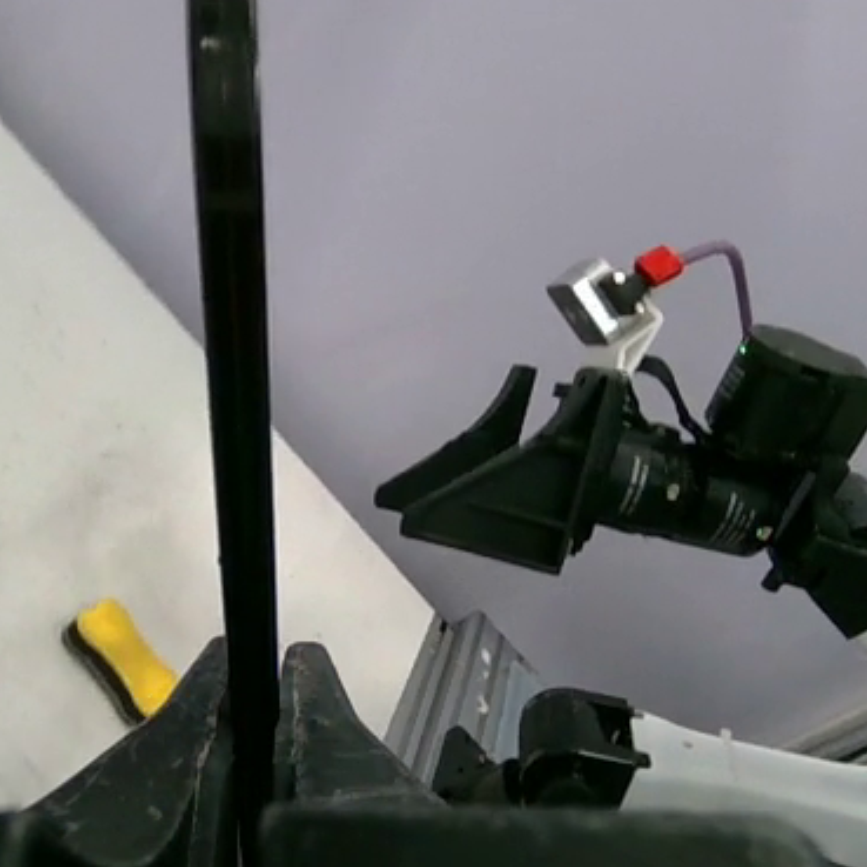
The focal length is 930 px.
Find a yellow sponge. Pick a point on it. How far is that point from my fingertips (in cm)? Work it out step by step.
Where the fingertips would meet: at (270, 660), depth ≈ 14.9 cm
Yellow sponge: at (104, 640), depth ≈ 51.1 cm
Forward = object depth − fingertip depth = 51.1 − 14.9 = 36.2 cm
Right of the fingertips ≈ -10.5 cm
Down from the fingertips ≈ 3.0 cm
Total distance = √(forward² + right² + down²) = √(36.2² + (-10.5)² + 3.0²) = 37.8 cm
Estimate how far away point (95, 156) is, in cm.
83.5
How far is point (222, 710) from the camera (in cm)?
11.0
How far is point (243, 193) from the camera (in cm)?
7.9
